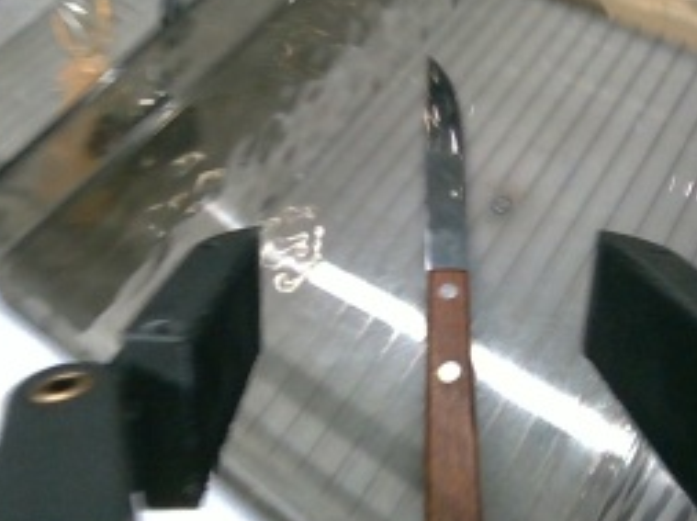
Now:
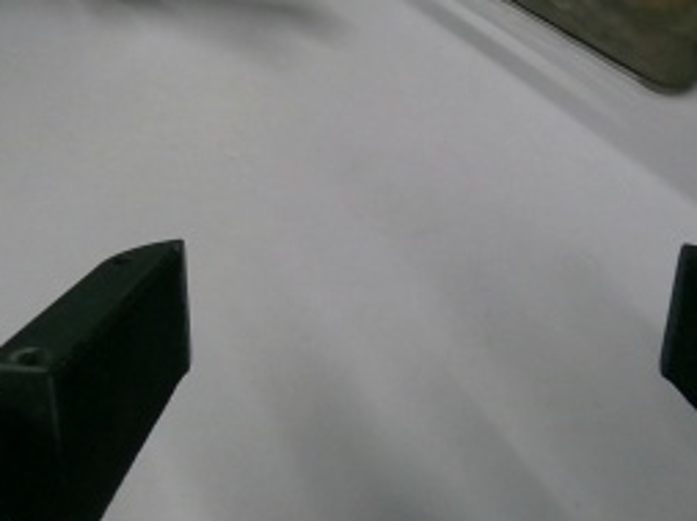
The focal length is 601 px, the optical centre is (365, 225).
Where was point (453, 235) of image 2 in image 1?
out of view
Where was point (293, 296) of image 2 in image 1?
out of view
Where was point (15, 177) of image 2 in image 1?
out of view
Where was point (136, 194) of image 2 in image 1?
out of view
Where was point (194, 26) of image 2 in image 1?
out of view
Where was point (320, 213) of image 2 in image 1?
out of view
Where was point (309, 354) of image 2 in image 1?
out of view
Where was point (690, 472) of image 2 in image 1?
out of view
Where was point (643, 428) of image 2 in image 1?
out of view
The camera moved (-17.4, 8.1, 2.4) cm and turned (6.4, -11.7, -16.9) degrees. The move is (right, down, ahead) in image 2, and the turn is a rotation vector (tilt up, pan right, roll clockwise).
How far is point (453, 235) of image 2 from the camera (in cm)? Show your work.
Same point in image 1: out of view, so can't triangulate
Depth by eye ≈ 17.3 cm
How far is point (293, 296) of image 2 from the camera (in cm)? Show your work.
Same point in image 1: out of view, so can't triangulate
Depth by eye ≈ 16.5 cm
